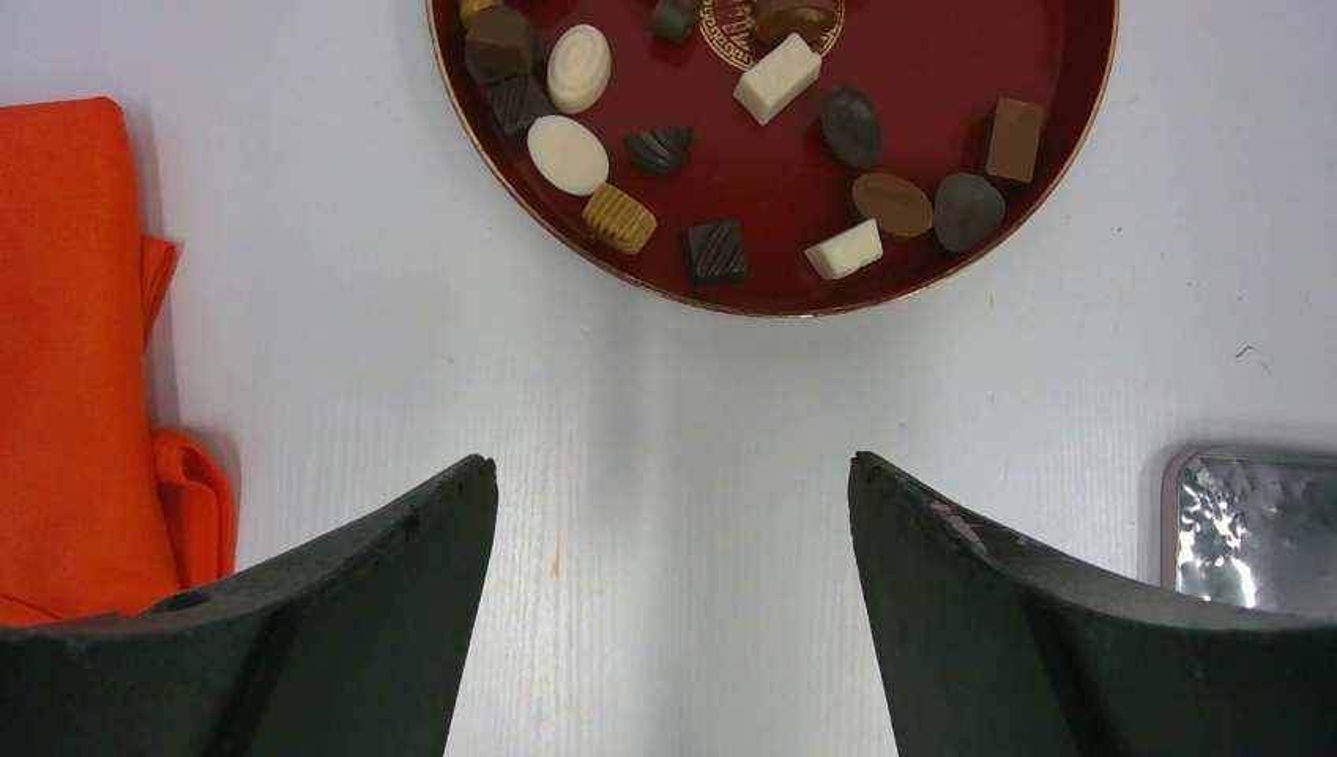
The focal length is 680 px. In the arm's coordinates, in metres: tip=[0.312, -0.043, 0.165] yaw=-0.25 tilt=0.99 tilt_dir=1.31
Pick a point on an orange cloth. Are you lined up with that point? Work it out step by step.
Orange cloth: pixel (119, 516)
Going straight down, the gripper lands at: (668, 459)
Error right in the picture ~ -0.223 m
Error up in the picture ~ -0.021 m
Picture right, in the arm's axes = (cos(yaw), sin(yaw)) = (cos(-0.25), sin(-0.25)) = (0.969, -0.247)
Picture up, in the arm's axes = (-sin(yaw), cos(yaw)) = (0.247, 0.969)
Move = error right * picture right + error up * picture up = -0.223 * (0.969, -0.247) + (-0.021) * (0.247, 0.969) = (-0.221, 0.035) m
Target = tip + move = (0.312, -0.043) + (-0.221, 0.035) = (0.091, -0.008) m
Length of the move = sqrt((-0.221)**2 + 0.035**2) = 0.224 m
Lined up (within 0.02 m)? 0.224 >= 0.02, so no
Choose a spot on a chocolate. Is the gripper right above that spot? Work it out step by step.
Chocolate: pixel (852, 125)
Going straight down, the gripper lands at: (668, 459)
Error right in the picture ~ 0.080 m
Error up in the picture ~ 0.144 m
Picture right, in the arm's axes = (cos(yaw), sin(yaw)) = (cos(-0.25), sin(-0.25)) = (0.969, -0.247)
Picture up, in the arm's axes = (-sin(yaw), cos(yaw)) = (0.247, 0.969)
Move = error right * picture right + error up * picture up = 0.080 * (0.969, -0.247) + 0.144 * (0.247, 0.969) = (0.113, 0.120) m
Target = tip + move = (0.312, -0.043) + (0.113, 0.120) = (0.425, 0.077) m
Length of the move = sqrt(0.113**2 + 0.120**2) = 0.165 m
Lined up (within 0.02 m)? 0.165 >= 0.02, so no
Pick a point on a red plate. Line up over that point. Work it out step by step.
Red plate: pixel (940, 55)
Going straight down, the gripper lands at: (668, 459)
Error right in the picture ~ 0.127 m
Error up in the picture ~ 0.185 m
Picture right, in the arm's axes = (cos(yaw), sin(yaw)) = (cos(-0.25), sin(-0.25)) = (0.969, -0.247)
Picture up, in the arm's axes = (-sin(yaw), cos(yaw)) = (0.247, 0.969)
Move = error right * picture right + error up * picture up = 0.127 * (0.969, -0.247) + 0.185 * (0.247, 0.969) = (0.169, 0.148) m
Target = tip + move = (0.312, -0.043) + (0.169, 0.148) = (0.481, 0.105) m
Length of the move = sqrt(0.169**2 + 0.148**2) = 0.225 m
Already lined up (within 0.02 m)? 0.225 >= 0.02, so no
